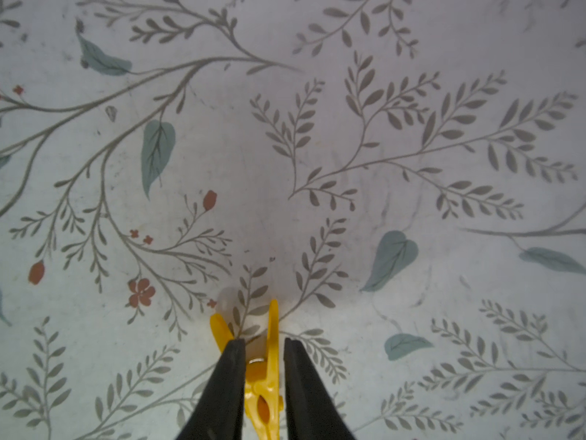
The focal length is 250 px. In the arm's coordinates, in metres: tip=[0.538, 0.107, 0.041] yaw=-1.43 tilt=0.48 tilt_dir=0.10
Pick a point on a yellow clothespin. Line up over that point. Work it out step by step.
Yellow clothespin: pixel (263, 399)
Going straight down, the gripper lands at: (264, 342)
Error right in the picture ~ -0.001 m
Error up in the picture ~ -0.022 m
Picture right, in the arm's axes = (cos(yaw), sin(yaw)) = (cos(-1.43), sin(-1.43)) = (0.140, -0.990)
Picture up, in the arm's axes = (-sin(yaw), cos(yaw)) = (0.990, 0.140)
Move = error right * picture right + error up * picture up = -0.001 * (0.140, -0.990) + (-0.022) * (0.990, 0.140) = (-0.022, -0.002) m
Goal = tip + move = (0.538, 0.107) + (-0.022, -0.002) = (0.516, 0.105) m
Length of the move = sqrt((-0.022)**2 + (-0.002)**2) = 0.022 m
Lined up already (within 0.02 m)? 0.022 >= 0.02, so no
